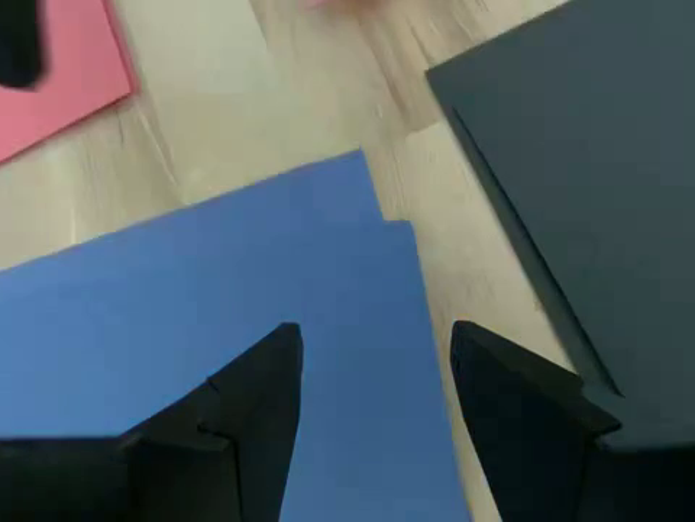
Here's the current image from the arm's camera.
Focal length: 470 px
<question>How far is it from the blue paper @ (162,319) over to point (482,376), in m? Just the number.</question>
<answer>0.103</answer>
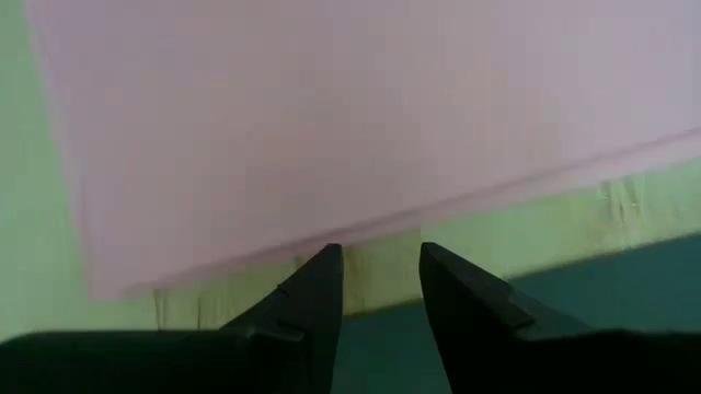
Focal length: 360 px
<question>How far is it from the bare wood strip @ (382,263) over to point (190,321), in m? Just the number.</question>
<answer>0.063</answer>
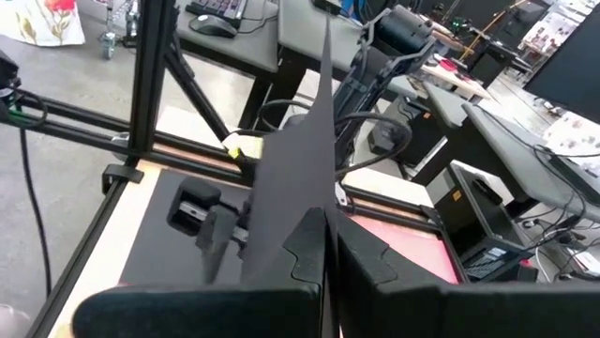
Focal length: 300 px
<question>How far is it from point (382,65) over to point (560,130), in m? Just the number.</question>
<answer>4.376</answer>
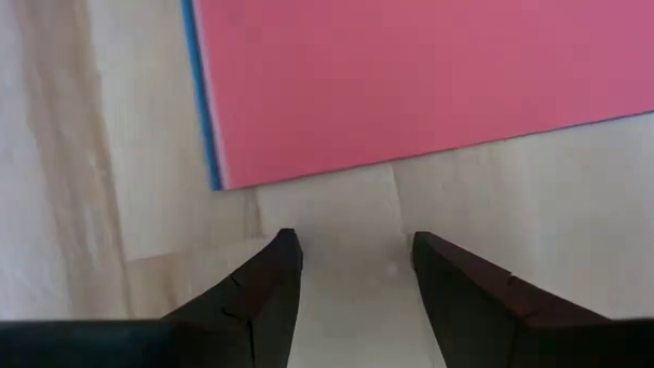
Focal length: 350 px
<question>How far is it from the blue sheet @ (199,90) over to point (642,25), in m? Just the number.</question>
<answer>0.150</answer>
